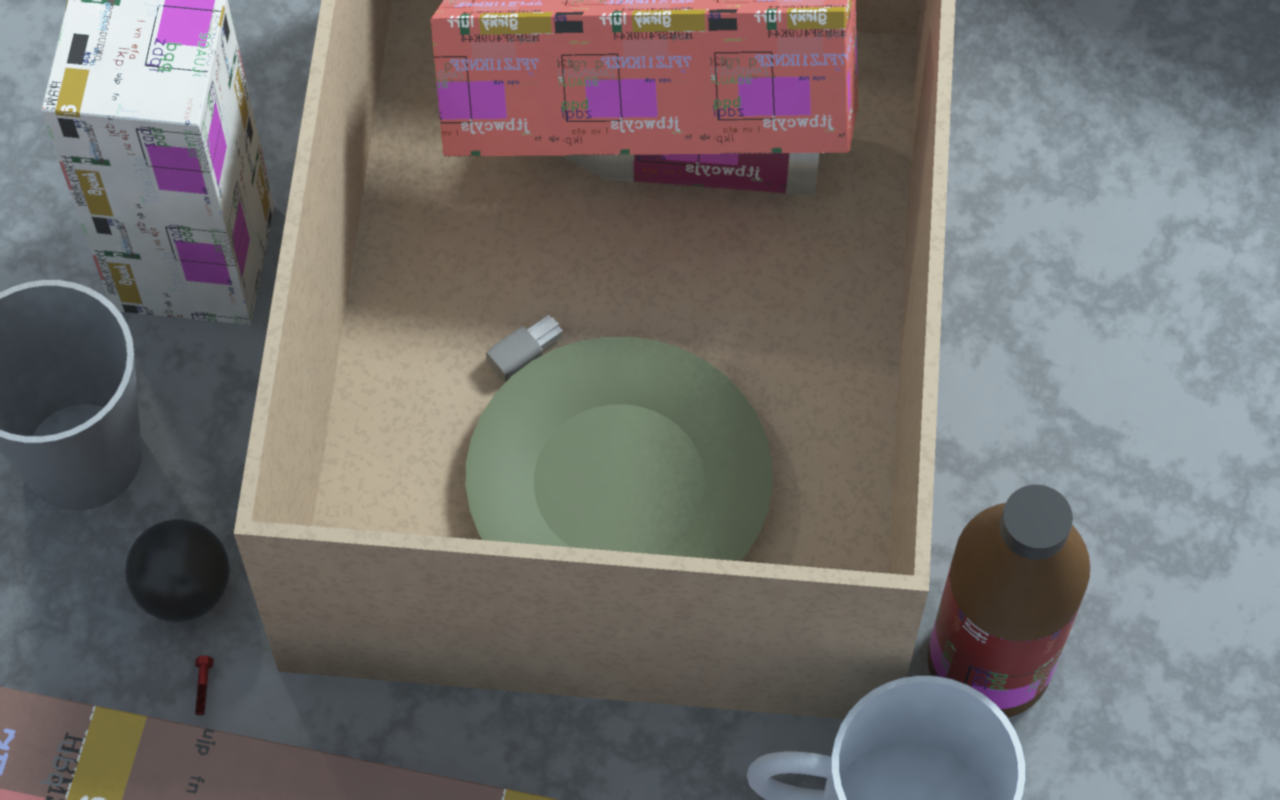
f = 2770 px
At what distance from the camera does the bottle located at <1011, 598> appear? That's 1.22 metres.
What depth does the camera see the spot at <379, 611> at? About 1.27 metres from the camera.
I'd like the distance from the camera to the box located at <162, 155>. Approximately 1.28 metres.
From this vantage point, how far off is the bolt located at <202, 682>? About 1.34 metres.
How far into the scene is the cup located at <65, 388>, counting from the camera? It's 1.39 metres away.
